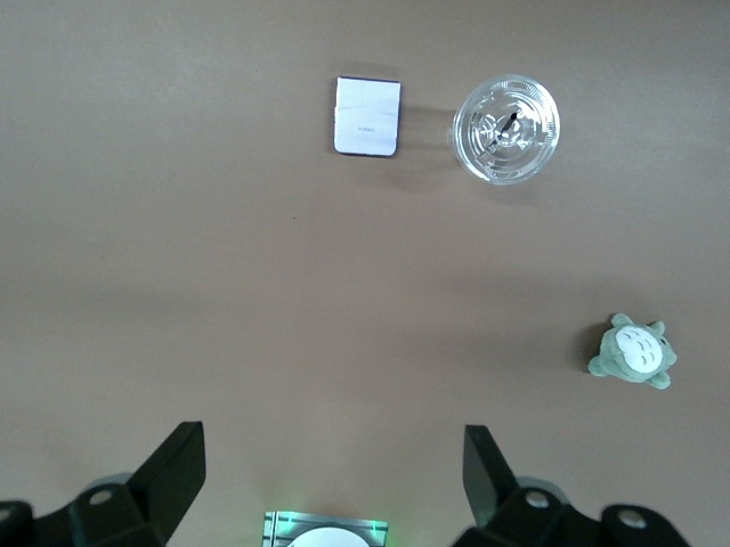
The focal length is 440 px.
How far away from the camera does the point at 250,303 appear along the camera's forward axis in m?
0.60

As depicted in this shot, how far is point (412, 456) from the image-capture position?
2.193 feet

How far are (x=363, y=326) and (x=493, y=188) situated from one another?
0.25 m

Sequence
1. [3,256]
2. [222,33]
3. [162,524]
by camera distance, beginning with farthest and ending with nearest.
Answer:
1. [3,256]
2. [222,33]
3. [162,524]

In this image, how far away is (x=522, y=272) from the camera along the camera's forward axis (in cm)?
59.7

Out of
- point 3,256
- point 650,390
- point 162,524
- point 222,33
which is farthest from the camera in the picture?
point 650,390

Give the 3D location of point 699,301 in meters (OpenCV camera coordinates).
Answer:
(0.466, 0.037, 0.614)

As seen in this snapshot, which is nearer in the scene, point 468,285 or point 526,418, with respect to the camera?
point 468,285

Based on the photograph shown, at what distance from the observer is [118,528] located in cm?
9.5

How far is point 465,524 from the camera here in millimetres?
706

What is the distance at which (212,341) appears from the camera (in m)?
0.61

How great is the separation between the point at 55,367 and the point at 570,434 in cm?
75.9

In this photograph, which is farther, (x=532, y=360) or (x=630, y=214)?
(x=532, y=360)

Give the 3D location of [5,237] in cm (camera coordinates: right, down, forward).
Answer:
(-47.0, -4.9, 56.7)

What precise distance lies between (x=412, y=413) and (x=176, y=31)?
58.4 cm

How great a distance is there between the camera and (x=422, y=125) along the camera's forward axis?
54.6 centimetres

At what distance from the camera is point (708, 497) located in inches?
27.61

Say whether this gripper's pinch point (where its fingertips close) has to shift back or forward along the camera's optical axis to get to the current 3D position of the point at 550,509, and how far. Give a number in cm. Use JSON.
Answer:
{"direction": "back", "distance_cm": 6.4}

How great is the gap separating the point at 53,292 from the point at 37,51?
0.972ft

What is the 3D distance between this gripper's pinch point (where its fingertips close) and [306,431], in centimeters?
52.4

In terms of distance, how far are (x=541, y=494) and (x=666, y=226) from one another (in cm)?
61.0

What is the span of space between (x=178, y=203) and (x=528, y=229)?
0.46 m

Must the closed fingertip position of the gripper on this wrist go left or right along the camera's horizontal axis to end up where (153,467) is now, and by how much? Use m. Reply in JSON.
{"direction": "left", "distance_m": 0.048}

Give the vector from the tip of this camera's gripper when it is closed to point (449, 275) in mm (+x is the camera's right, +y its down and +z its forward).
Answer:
(121, -60, 431)

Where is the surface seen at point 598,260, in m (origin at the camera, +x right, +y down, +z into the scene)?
(0.312, -0.020, 0.595)

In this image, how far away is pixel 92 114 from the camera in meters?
0.53

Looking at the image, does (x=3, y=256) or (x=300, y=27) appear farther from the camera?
(x=3, y=256)
